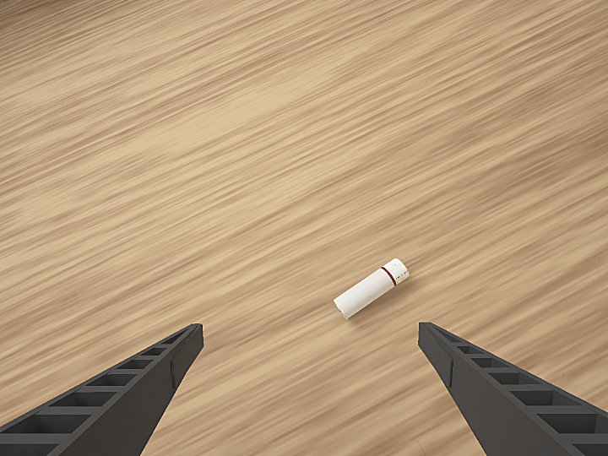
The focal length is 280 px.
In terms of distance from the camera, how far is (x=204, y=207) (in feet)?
0.748

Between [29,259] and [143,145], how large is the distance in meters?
0.134

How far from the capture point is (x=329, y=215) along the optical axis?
21.0 centimetres

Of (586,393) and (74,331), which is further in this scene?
(74,331)

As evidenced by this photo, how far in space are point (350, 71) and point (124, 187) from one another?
0.768 feet

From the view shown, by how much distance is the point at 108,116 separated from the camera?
0.284m

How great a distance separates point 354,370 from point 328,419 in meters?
0.031

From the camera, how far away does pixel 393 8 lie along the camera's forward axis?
0.288 metres

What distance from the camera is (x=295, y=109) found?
254 millimetres

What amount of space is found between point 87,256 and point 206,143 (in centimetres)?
13.6

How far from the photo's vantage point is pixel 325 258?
198 millimetres

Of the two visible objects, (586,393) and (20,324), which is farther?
(20,324)

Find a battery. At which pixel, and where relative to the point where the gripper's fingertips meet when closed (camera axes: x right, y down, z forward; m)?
(371, 288), offset (0.040, -0.004, 0.063)

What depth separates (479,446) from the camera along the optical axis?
0.149 m

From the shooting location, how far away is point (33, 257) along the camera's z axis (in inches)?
9.13

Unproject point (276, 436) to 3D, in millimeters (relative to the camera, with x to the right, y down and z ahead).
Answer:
(-16, 123, 162)

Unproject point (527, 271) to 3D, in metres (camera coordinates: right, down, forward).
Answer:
(0.144, 0.028, 0.177)

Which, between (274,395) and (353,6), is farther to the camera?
(353,6)
